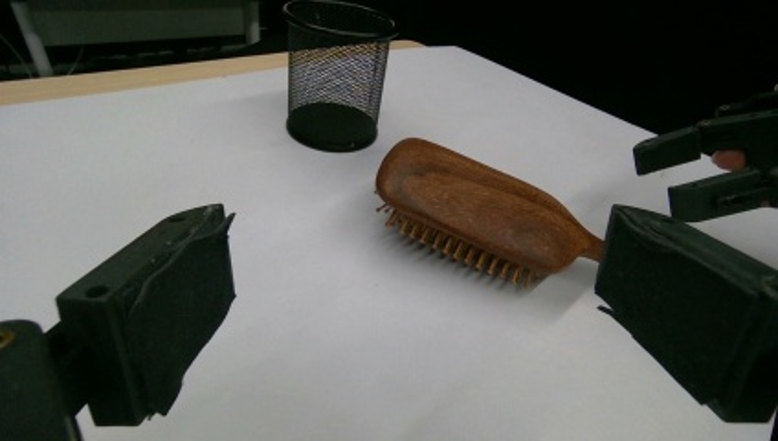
The longest visible dimension of the brush is 0.130 metres.
The distance from the camera to the cup is 0.303 metres.
To fit around the brush, the fingers should spread 0.068 metres.
Going straight from the cup near (338, 78) to the brush near (468, 208) covers 0.148 metres.
Measured from the camera, the brush is 0.237 metres away.
